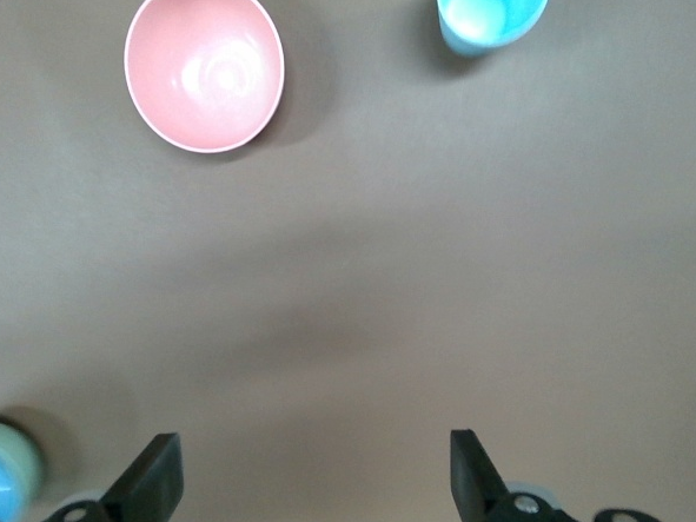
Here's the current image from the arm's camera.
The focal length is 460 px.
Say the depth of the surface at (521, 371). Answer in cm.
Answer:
44.9 centimeters.
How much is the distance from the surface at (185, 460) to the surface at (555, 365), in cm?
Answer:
41.6 centimeters.
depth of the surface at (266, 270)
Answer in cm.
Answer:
45.4 centimeters.
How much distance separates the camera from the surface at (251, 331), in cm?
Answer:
47.1 centimeters.
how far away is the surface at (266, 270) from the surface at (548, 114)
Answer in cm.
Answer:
29.5 centimeters.
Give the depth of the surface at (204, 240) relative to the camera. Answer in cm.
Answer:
45.5 centimeters.
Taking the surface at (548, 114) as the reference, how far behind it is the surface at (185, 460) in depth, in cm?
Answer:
11.9 centimeters.
